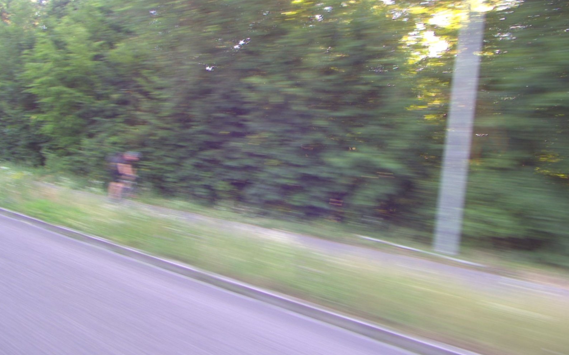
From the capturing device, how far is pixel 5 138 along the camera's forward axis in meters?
19.7

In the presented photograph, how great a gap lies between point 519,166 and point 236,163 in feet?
25.6

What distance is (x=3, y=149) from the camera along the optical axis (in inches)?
794

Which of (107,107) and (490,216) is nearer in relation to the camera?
(490,216)

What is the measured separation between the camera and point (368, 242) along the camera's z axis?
8.95 meters

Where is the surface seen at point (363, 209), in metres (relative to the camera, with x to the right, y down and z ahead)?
(2.26, 0.89, 10.37)

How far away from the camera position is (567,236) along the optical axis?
784cm

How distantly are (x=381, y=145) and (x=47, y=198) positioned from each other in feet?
31.5

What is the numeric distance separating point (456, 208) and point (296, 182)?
14.0 feet

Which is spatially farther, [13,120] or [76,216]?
[13,120]

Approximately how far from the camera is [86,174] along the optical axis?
1604 cm

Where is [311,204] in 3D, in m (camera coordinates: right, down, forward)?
(0.80, 0.78, 10.72)

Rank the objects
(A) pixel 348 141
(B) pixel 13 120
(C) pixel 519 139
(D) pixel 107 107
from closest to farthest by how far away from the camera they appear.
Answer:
(C) pixel 519 139 < (A) pixel 348 141 < (D) pixel 107 107 < (B) pixel 13 120

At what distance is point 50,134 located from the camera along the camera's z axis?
1507 centimetres

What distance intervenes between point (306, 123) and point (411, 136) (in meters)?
4.61

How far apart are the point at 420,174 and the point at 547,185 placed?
325 cm

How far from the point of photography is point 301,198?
10.8 m

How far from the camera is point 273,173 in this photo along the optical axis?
35.0 feet

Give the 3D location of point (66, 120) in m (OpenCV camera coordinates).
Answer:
(-9.81, -2.47, 15.52)

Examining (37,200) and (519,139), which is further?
(519,139)

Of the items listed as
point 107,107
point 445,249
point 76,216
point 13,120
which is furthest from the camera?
point 13,120

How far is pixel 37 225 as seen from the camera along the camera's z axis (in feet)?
24.7

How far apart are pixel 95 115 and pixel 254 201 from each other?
8.98m
